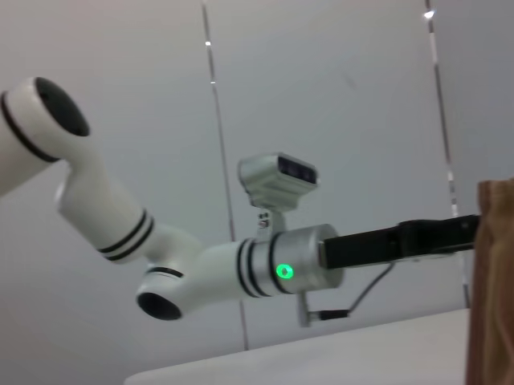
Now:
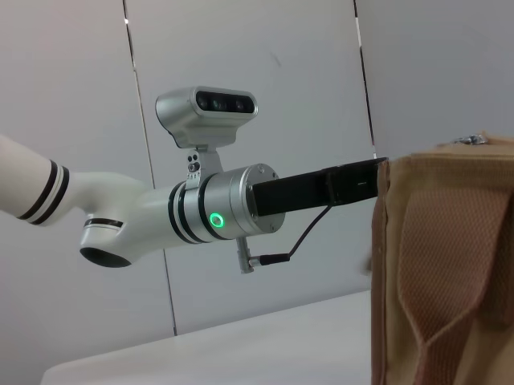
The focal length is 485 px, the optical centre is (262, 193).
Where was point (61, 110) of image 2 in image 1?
[146, 129]
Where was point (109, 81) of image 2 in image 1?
[189, 102]
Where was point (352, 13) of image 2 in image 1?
[426, 28]
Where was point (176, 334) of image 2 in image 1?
[247, 347]
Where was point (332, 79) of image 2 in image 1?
[405, 96]
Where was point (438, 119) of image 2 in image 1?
out of view
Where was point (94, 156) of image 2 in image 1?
[174, 173]
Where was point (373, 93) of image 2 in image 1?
[449, 110]
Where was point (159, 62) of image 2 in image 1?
[236, 83]
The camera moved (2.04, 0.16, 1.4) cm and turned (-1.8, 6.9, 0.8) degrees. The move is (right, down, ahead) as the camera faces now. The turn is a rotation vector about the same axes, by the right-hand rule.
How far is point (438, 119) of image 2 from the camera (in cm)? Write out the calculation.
Same point in image 1: out of view, so can't triangulate
Depth ≈ 75.6 cm
